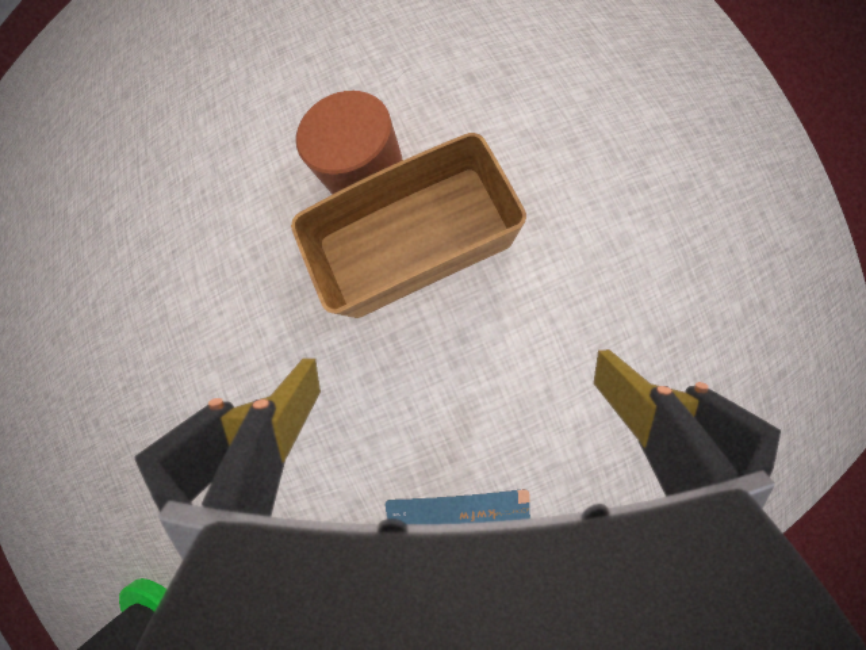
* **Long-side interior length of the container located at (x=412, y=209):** 10.1 cm
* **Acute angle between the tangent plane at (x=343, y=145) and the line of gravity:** 90°
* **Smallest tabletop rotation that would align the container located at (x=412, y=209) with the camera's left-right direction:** 25°
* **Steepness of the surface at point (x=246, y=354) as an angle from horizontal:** 0°
